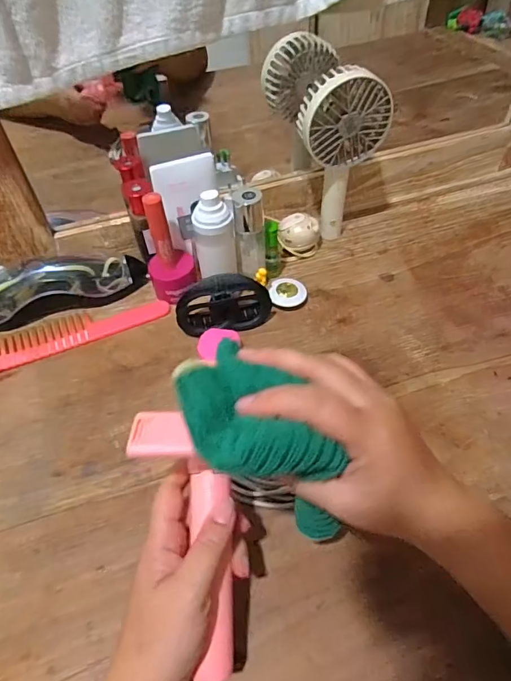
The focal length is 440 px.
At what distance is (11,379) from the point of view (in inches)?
17.97

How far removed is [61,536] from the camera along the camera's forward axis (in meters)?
0.354

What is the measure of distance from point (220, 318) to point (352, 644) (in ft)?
1.003

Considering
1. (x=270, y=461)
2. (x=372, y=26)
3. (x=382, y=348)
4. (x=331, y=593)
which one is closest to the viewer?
(x=270, y=461)

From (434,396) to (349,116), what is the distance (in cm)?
29.1

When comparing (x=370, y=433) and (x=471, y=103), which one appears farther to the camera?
(x=471, y=103)

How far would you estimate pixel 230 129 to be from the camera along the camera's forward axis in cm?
79.6

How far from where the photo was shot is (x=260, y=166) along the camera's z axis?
29.11 inches

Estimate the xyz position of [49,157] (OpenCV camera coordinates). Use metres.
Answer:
(-0.342, -0.304, 0.739)

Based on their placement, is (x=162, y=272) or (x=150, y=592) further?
(x=162, y=272)

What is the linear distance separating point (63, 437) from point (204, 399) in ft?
0.787

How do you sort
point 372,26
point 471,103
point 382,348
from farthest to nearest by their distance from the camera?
point 372,26, point 471,103, point 382,348

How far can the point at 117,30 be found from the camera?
0.371m

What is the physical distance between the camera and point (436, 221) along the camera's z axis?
0.595 m

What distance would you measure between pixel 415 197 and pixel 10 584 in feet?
2.090

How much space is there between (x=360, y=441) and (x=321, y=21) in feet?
5.544

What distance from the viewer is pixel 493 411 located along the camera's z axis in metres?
0.409

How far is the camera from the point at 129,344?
1.583ft

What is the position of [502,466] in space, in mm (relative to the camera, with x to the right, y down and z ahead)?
(206, 105, 372)

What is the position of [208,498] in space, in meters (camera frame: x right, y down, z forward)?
(-0.030, 0.103, 0.290)

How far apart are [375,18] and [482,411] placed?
4.238ft

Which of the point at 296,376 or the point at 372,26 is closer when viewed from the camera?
the point at 296,376

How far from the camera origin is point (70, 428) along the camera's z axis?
41.6 cm
